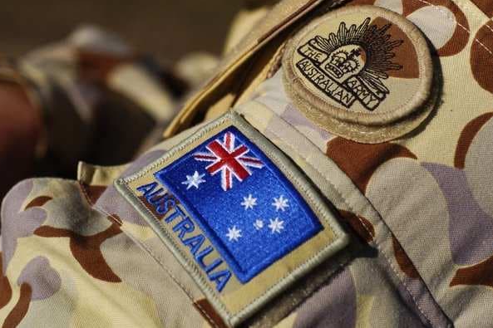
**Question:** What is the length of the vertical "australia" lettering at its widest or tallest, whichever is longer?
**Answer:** 5.5 cm

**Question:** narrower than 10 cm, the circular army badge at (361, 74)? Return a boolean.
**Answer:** true

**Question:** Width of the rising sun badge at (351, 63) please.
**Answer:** 4.6 cm

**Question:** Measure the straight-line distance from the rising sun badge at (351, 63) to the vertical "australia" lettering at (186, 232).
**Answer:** 10.6 cm

